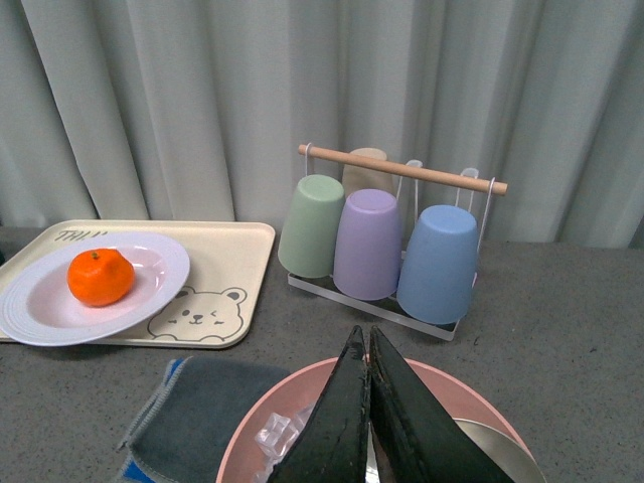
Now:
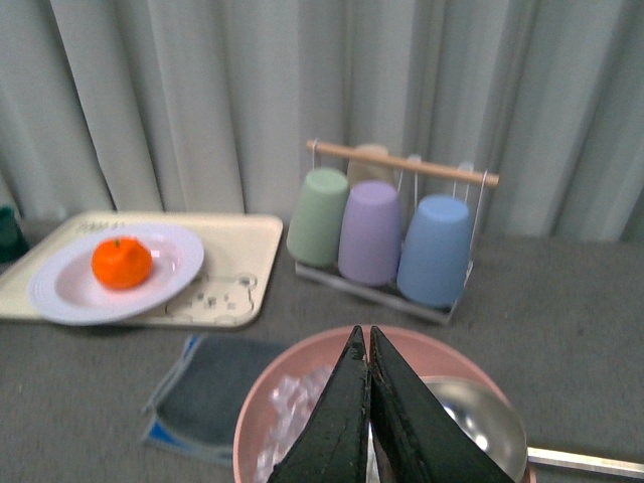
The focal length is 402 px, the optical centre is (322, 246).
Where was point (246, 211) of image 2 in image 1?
[235, 219]
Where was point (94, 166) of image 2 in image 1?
[73, 172]
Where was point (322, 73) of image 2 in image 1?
[315, 72]
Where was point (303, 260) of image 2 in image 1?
[296, 272]
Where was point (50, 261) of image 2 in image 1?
[24, 275]
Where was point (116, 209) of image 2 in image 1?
[98, 217]
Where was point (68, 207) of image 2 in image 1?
[48, 215]
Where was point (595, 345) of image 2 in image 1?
[610, 364]
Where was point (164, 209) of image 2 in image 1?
[150, 217]
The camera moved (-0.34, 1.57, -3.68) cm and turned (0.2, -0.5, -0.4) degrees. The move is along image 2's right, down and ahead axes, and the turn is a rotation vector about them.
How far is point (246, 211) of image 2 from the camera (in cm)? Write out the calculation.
Match in image 1: (235, 219)
Lens distortion: small
Corrected for the turn = (235, 219) rotated by (-0.2, 0.5, 0.4) degrees = (239, 220)
Parallax in y = 220 − 211 = 9 px, too small to triangulate
Estimated depth ≈ 72.4 cm
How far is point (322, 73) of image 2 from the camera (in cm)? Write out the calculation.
Match in image 1: (315, 72)
Lens distortion: small
Corrected for the turn = (315, 72) rotated by (-0.2, 0.5, 0.4) degrees = (320, 74)
Parallax in x = 320 − 322 = -2 px, too small to triangulate
Estimated depth ≈ 57.1 cm
